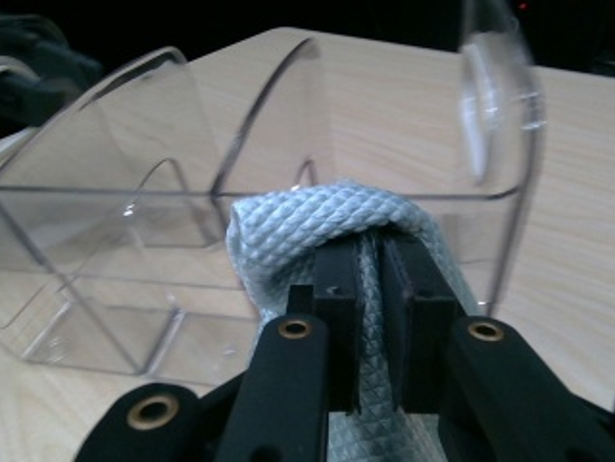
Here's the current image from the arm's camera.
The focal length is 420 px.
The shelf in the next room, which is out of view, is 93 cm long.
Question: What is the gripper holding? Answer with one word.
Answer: Cloth

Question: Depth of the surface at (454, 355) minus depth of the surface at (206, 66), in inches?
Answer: -20.3 inches

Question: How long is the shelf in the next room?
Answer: 93 cm

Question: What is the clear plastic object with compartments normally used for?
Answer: It is normally used for storing and organizing small items.

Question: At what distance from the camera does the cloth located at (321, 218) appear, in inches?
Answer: 3.6 inches

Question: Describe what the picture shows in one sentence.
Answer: A black robotic gripper holds a pale blue textured cloth in front of a clear plastic divided organizer on a light wood-grain table.

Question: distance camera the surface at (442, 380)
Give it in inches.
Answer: 2.8 inches

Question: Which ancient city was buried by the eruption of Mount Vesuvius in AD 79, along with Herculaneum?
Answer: Pompeii

